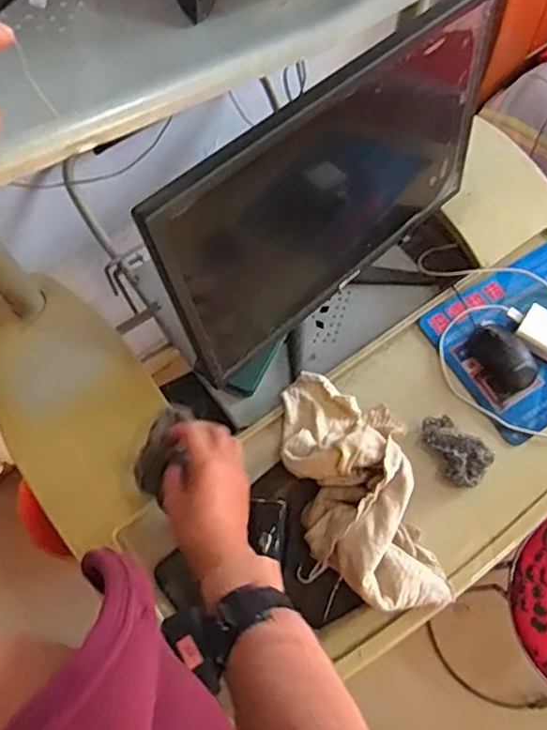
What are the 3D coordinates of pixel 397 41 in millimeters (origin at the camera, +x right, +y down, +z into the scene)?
(115, -301, 538)

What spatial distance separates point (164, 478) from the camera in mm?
614

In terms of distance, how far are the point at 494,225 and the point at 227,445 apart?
50.6 cm

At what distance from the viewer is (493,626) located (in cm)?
122.2

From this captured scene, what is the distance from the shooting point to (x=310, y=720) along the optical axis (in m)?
0.410

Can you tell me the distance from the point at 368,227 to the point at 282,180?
0.153m

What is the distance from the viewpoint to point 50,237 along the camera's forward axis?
918 millimetres

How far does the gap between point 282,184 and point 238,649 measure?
2.223 ft

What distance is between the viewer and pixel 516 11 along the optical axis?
0.999 meters

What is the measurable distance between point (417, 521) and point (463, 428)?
0.126m

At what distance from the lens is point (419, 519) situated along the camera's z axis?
2.380ft

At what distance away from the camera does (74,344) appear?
73.2 centimetres

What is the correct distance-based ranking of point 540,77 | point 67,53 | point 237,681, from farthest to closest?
point 540,77, point 237,681, point 67,53

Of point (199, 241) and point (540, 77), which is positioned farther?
point (540, 77)

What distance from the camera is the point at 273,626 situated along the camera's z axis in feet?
1.552

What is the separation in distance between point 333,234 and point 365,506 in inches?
17.87

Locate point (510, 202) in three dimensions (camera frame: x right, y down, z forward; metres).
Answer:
(0.343, -0.235, 0.839)

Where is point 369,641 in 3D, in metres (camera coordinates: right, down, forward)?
(0.104, 0.298, 0.655)

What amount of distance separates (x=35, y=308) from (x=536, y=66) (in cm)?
105.8

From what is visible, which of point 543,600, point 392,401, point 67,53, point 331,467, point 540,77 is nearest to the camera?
point 67,53

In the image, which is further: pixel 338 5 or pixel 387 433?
pixel 387 433

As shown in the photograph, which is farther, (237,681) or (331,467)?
(331,467)

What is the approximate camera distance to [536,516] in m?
0.698
